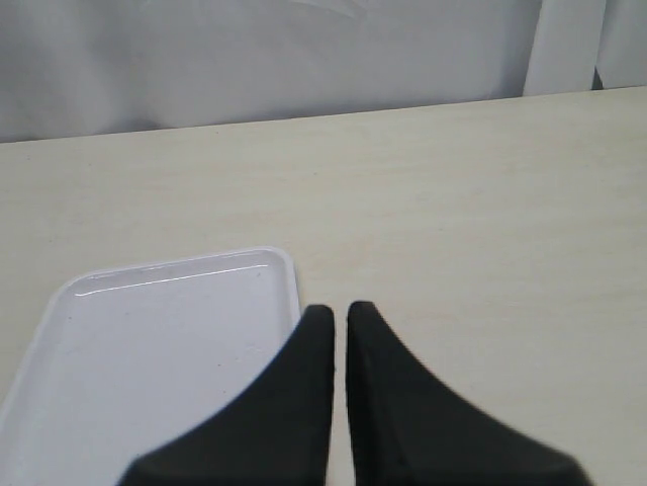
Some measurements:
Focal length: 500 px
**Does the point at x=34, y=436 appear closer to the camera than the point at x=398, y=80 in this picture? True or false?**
true

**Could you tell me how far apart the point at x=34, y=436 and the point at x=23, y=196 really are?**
That's roughly 0.342m.

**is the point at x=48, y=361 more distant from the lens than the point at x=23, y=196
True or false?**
false

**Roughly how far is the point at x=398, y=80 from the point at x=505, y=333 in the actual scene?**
Just about 0.433m.

